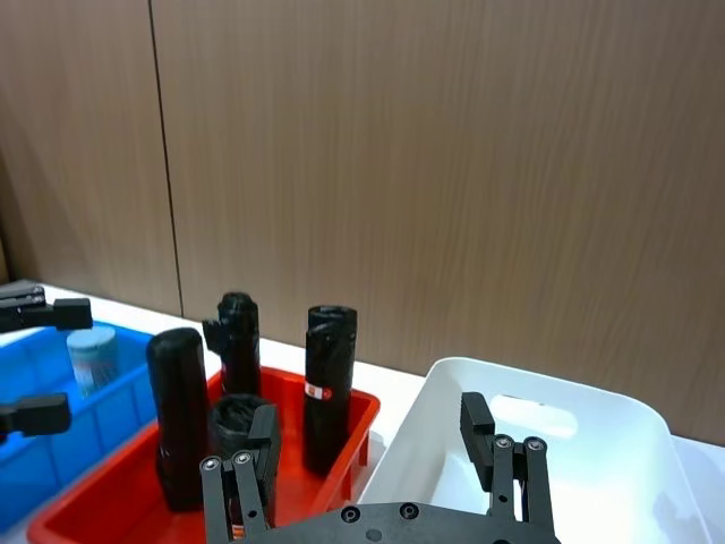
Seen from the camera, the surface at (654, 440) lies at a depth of 36.7 centimetres.
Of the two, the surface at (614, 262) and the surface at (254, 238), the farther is the surface at (254, 238).
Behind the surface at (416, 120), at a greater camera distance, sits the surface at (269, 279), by 14.4 centimetres.
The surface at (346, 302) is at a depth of 62.3 centimetres.
